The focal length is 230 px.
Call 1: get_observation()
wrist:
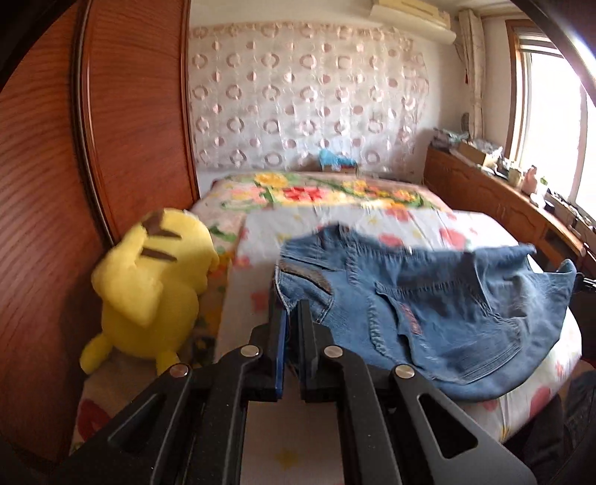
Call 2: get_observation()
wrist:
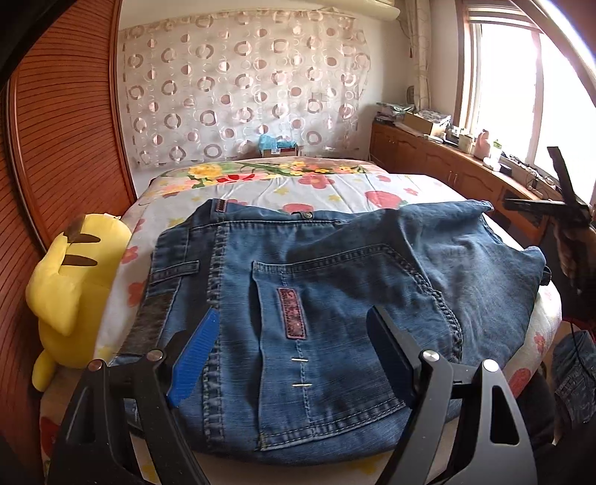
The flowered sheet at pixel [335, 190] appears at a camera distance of 375 mm.
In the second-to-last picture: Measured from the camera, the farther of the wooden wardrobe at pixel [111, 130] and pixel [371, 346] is the wooden wardrobe at pixel [111, 130].
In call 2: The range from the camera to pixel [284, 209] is 318 mm.
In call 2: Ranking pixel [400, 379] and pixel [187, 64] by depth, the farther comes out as pixel [187, 64].
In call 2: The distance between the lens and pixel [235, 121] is 1655 mm.
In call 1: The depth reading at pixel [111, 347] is 362 mm.
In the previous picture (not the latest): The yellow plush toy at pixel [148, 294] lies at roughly 339 mm from the camera.
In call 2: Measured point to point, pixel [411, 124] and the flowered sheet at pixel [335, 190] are 1710 mm apart.
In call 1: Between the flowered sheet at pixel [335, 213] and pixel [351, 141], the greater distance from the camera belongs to pixel [351, 141].
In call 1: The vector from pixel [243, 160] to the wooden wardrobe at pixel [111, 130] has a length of 1539 mm.
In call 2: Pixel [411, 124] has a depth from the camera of 1496 mm.
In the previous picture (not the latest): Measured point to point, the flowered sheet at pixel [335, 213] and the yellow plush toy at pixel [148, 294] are 361 mm apart.
